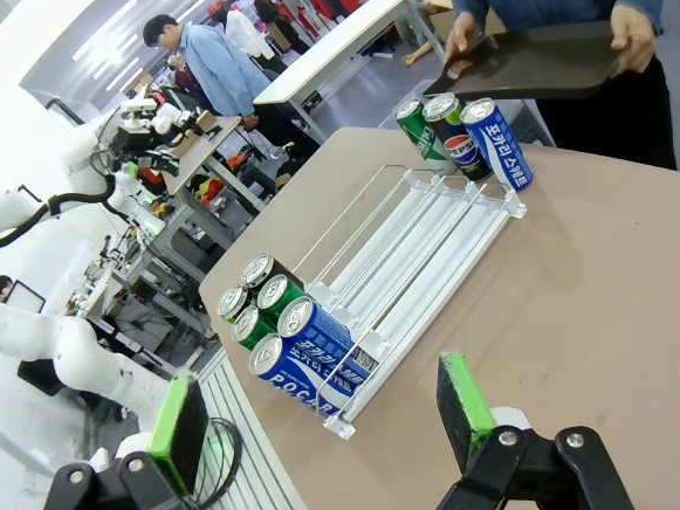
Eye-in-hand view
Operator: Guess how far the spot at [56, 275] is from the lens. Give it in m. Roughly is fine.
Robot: 2.60m
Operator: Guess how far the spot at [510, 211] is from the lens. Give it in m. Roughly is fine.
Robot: 0.53m
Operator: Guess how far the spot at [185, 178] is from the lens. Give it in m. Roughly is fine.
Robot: 2.29m
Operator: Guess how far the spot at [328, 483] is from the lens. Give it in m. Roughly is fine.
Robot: 0.46m
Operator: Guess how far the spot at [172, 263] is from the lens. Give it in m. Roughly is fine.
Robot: 2.61m
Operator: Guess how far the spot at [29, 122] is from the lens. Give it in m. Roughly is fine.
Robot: 2.68m
